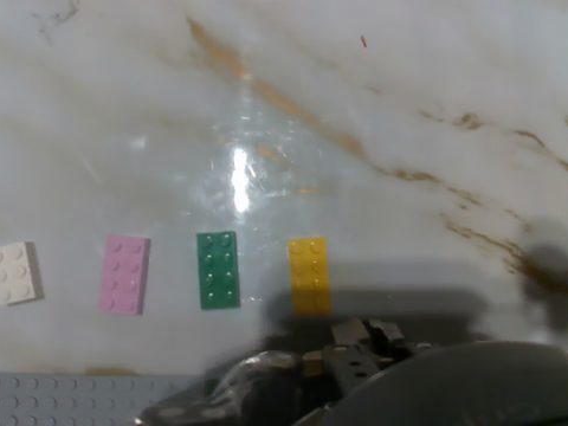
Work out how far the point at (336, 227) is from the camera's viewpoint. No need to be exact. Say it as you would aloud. twenty-three centimetres
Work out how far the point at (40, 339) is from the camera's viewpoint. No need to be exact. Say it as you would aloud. twenty-three centimetres
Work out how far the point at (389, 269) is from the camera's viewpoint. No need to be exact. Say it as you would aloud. twenty-three centimetres
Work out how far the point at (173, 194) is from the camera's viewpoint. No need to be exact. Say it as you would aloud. twenty-three centimetres
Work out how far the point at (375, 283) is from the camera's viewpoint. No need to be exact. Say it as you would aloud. twenty-three centimetres
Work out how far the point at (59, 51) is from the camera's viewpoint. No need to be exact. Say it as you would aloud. twenty-three centimetres
